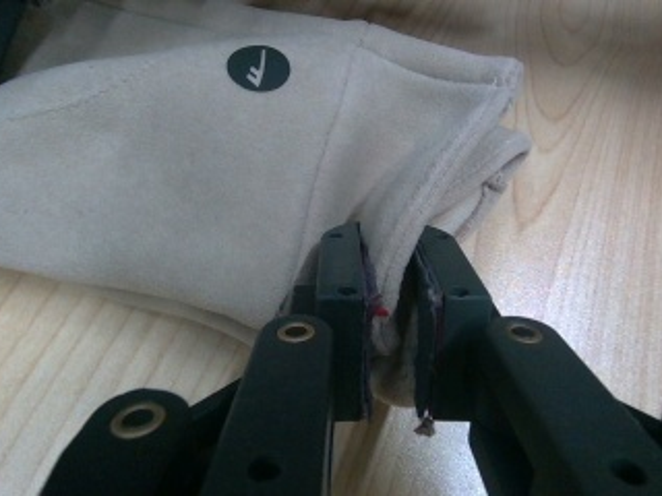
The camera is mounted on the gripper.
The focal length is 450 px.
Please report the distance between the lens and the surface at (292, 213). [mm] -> Around 105 millimetres.
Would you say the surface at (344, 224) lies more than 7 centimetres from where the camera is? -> yes
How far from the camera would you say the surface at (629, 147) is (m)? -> 0.146 metres or so.
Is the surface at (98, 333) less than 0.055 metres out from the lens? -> no
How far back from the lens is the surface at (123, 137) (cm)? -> 10.7 centimetres or so.
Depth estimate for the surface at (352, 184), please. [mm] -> It's about 111 millimetres away.
